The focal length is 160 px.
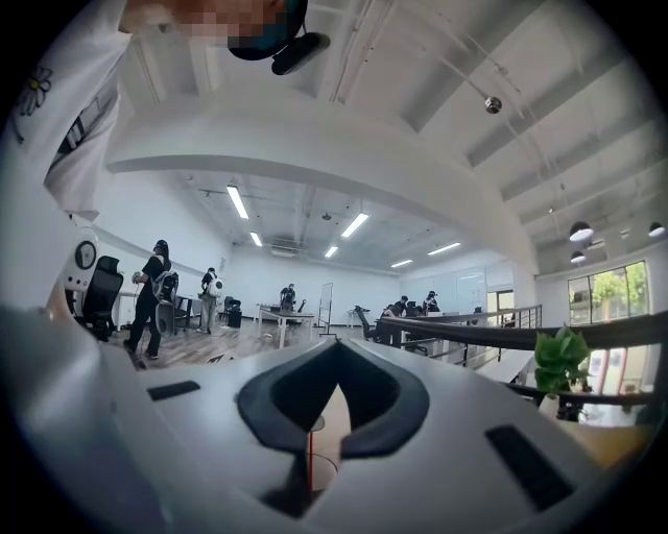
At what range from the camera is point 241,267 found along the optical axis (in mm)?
5185

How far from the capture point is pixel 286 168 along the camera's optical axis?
1180 millimetres

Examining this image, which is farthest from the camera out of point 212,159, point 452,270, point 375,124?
point 452,270

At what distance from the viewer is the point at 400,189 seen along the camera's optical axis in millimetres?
1425

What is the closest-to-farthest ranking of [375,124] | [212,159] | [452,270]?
1. [212,159]
2. [375,124]
3. [452,270]

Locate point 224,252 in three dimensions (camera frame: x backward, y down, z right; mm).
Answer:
(-4878, -411, -3906)

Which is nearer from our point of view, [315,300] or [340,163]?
[340,163]

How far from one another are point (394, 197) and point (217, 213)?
15.524 feet

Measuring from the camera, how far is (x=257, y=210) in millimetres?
4045

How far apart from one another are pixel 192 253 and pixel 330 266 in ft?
14.90

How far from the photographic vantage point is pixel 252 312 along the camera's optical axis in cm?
506.6

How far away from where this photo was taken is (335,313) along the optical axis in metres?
5.75

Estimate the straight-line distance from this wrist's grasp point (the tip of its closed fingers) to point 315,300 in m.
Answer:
5.81

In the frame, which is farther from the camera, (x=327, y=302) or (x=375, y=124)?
(x=327, y=302)

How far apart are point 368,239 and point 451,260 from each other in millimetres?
3053

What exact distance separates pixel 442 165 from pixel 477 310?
435.5 centimetres

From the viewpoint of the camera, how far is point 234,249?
5196 millimetres

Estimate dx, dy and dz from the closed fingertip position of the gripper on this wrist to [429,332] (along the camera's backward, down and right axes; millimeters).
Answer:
(-663, 328, 533)

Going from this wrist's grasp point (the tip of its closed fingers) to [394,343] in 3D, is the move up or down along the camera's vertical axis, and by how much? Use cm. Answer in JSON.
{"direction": "down", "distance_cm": 54.0}

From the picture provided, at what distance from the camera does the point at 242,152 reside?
1045 mm

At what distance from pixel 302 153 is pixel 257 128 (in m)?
0.55

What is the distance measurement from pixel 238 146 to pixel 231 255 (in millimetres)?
5149

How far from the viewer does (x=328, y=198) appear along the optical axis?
3660mm

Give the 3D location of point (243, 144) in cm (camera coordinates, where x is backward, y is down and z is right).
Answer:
(-105.7, -104.8, -80.1)

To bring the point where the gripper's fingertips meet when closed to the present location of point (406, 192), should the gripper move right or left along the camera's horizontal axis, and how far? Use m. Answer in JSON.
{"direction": "right", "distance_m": 0.727}

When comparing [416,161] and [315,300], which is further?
[315,300]

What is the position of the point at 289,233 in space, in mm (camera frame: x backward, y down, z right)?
(-5492, -1137, -1664)
